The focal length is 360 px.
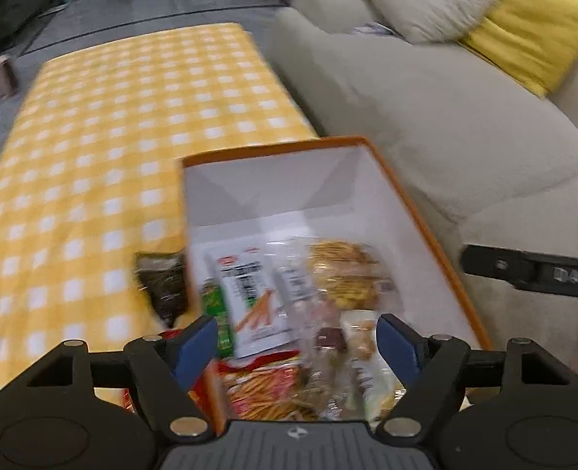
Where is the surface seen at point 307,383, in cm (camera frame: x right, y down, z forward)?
(1.6, 13.2, 30.6)

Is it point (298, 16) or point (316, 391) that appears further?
point (298, 16)

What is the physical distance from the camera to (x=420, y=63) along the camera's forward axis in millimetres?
828

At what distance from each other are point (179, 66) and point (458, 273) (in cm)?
71.3

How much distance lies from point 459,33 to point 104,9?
299.1cm

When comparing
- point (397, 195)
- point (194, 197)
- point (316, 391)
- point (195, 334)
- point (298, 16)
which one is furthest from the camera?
point (298, 16)

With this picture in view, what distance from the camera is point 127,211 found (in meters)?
0.459

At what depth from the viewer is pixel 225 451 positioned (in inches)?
2.16

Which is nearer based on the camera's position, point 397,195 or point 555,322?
point 397,195

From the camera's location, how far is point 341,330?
32.7cm

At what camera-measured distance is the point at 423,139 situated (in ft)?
2.116

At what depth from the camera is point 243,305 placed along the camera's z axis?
0.379 m

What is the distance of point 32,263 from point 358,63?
32.19 inches

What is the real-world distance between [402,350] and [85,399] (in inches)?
3.73

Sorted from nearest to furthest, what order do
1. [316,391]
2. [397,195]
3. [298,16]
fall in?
[316,391], [397,195], [298,16]

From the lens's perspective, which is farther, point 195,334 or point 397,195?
point 397,195

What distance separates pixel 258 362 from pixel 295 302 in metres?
0.078

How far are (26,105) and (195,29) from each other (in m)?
0.509

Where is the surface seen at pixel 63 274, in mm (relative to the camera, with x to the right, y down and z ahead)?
(-281, 49, 389)

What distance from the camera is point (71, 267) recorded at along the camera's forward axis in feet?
1.302

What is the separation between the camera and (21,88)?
1522 mm

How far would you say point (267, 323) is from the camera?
14.47 inches

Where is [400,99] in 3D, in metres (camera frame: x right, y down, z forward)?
(0.237, -0.291, 0.720)
